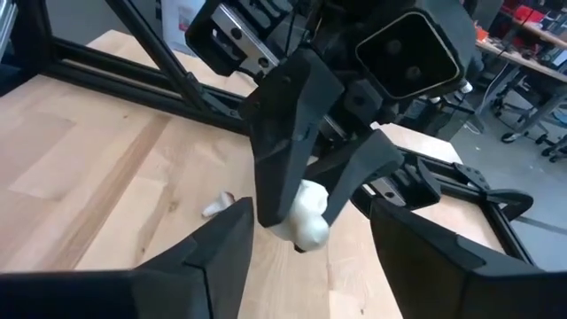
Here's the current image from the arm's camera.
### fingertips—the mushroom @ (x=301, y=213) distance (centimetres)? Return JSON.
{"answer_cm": 1.0}

